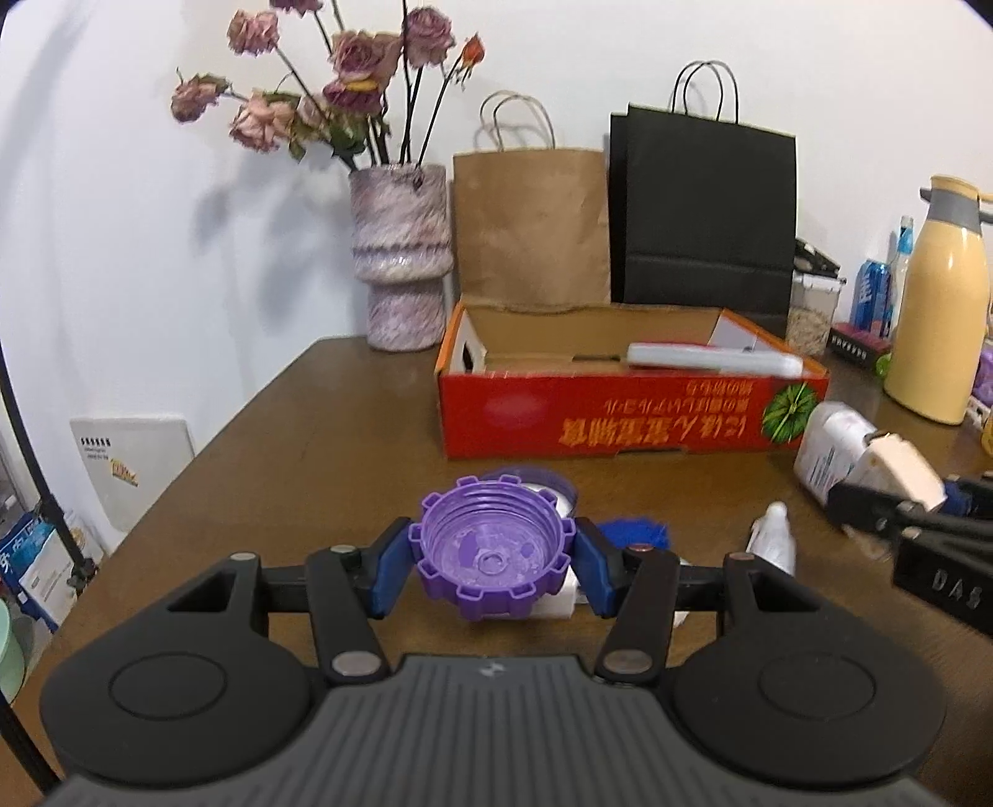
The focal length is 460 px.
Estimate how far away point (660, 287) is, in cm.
54.2
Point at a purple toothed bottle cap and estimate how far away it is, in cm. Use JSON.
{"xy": [493, 552], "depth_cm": 14.7}
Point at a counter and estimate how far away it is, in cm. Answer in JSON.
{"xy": [298, 447], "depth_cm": 36.7}
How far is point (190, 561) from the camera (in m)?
0.235
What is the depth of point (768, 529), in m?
0.224
